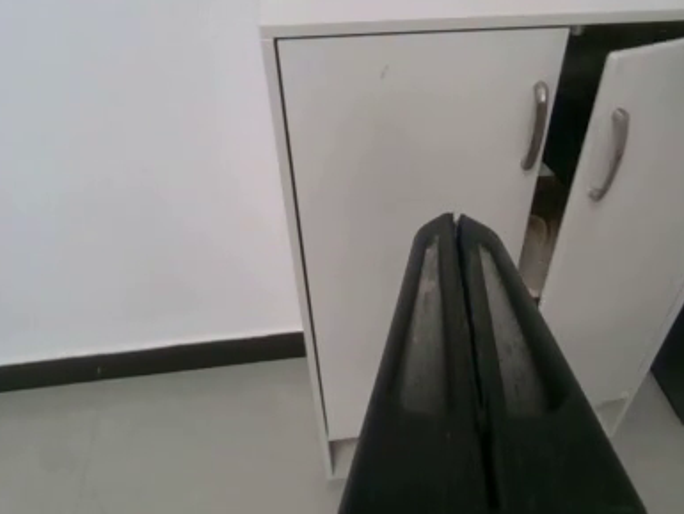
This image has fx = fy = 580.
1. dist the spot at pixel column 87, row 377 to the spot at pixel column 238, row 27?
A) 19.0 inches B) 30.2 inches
B
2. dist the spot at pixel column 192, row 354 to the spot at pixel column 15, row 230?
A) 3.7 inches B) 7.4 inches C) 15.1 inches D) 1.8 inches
C
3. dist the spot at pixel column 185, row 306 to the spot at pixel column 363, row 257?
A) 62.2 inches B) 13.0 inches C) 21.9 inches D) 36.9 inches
C
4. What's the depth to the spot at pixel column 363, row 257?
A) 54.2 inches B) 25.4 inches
B
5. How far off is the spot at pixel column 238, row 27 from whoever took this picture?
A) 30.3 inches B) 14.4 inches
A
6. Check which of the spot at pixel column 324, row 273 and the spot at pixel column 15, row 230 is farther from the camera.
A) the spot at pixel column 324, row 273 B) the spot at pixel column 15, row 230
B
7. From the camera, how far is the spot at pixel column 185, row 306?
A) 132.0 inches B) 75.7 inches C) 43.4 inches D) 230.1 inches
C
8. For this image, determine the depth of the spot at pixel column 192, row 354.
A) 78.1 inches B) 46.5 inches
B
